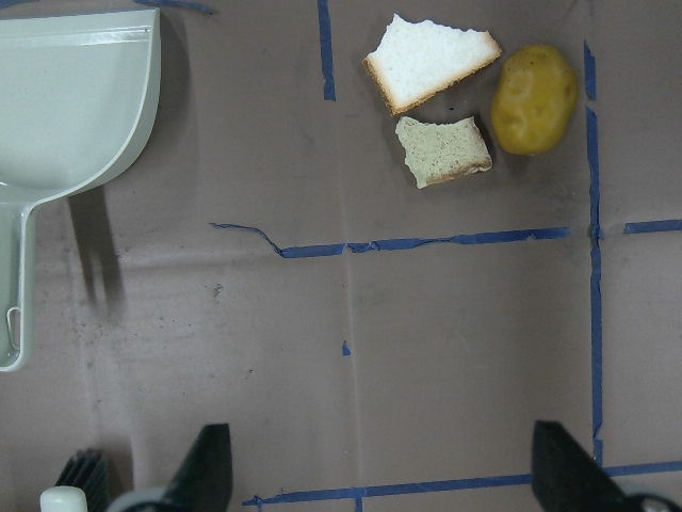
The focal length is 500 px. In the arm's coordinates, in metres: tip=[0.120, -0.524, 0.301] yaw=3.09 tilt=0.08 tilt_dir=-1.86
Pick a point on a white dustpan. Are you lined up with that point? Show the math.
White dustpan: at (79, 79)
Spot straight below the gripper: (351, 307)
Gap right in the picture: about -0.238 m
Gap up in the picture: about 0.212 m
Picture right, in the arm's axes = (cos(yaw), sin(yaw)) = (cos(3.09), sin(3.09)) = (-0.999, 0.052)
Picture up, in the arm's axes = (-sin(yaw), cos(yaw)) = (-0.052, -0.999)
Move = gap right * picture right + gap up * picture up = -0.238 * (-0.999, 0.052) + 0.212 * (-0.052, -0.999) = (0.227, -0.224) m
Goal = tip + move = (0.120, -0.524) + (0.227, -0.224) = (0.347, -0.748) m
Length of the move = sqrt(0.227^2 + (-0.224)^2) = 0.319 m
Lined up (within 0.02 m)? 0.319 >= 0.02, so no
